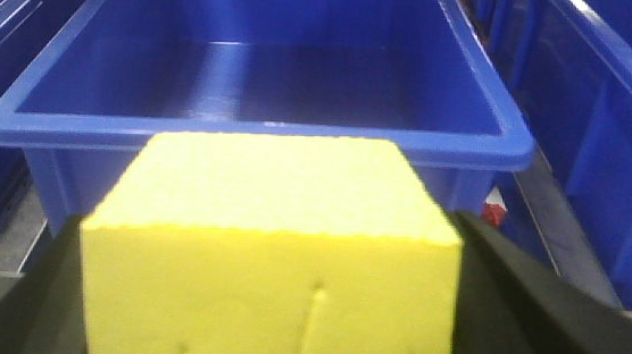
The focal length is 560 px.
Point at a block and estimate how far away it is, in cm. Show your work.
Pixel: (251, 261)
Opposite edges: (82, 260), (459, 260)
Apparent size = 459 - 82 = 377 px
True size ~ 5.1 cm
Depth = focal length * true size / apparent size = 560 * 5.1 / 377 = 7.6 cm
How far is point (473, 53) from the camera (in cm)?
45.2
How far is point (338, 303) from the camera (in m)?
0.08
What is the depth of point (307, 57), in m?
0.81
